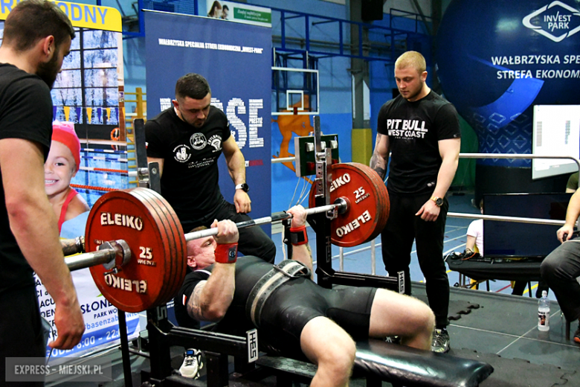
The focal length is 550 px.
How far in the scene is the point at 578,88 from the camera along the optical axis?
7711 millimetres

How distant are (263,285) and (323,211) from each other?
0.71 m

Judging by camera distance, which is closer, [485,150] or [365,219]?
[365,219]

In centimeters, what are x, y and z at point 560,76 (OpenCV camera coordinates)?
(371, -161, 761)

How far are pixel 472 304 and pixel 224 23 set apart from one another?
259cm

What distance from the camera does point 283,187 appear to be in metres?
8.26

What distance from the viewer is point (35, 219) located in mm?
1314

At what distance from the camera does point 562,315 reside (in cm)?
346

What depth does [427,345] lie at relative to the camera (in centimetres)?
227

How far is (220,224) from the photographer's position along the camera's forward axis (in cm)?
211

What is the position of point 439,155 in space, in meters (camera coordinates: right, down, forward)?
(0.82, -0.21, 3.05)

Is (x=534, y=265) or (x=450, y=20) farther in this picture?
(x=450, y=20)

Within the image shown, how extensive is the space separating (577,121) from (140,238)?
747 cm

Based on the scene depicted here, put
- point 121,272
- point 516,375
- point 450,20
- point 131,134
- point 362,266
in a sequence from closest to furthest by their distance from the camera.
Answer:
point 121,272
point 516,375
point 131,134
point 362,266
point 450,20

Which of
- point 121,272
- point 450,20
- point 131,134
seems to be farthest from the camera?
point 450,20

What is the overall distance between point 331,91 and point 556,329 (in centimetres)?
646

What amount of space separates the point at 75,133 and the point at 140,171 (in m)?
1.13

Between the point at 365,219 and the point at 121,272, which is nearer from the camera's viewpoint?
the point at 121,272

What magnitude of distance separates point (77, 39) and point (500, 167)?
7029 millimetres

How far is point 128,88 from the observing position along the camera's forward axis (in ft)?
21.4

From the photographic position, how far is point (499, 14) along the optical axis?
773cm

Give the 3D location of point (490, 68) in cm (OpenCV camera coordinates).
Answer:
(283, -176, 784)

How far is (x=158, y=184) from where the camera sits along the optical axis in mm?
2092
